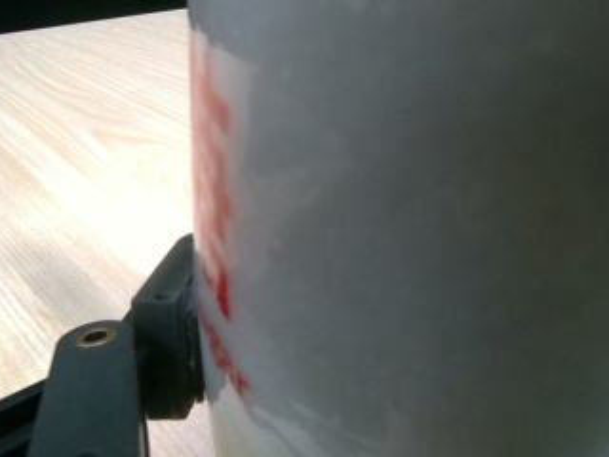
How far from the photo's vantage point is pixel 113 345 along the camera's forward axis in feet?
0.24

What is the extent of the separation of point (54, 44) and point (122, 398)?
19.51 inches

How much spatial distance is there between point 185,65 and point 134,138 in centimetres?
15.5

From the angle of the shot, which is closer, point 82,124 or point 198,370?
point 198,370

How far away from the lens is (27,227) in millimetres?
207

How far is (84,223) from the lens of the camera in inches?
8.37

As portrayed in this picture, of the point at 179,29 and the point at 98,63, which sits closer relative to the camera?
the point at 98,63

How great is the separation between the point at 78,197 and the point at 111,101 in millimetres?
136

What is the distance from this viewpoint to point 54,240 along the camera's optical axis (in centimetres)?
20.1

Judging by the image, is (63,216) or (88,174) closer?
(63,216)

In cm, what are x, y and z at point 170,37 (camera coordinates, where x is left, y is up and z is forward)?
(15.8, 22.5, 48.0)

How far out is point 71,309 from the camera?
169 millimetres

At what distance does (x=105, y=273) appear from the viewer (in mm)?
186

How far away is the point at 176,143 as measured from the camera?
0.933ft

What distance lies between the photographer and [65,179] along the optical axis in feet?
0.80

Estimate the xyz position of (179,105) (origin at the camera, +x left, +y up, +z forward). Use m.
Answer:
(0.101, 0.100, 0.333)

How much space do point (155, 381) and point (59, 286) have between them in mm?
128
